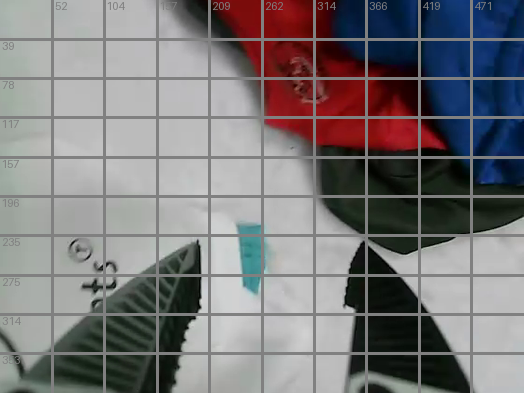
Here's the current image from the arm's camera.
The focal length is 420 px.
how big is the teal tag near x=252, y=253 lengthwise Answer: 4.0 centimetres
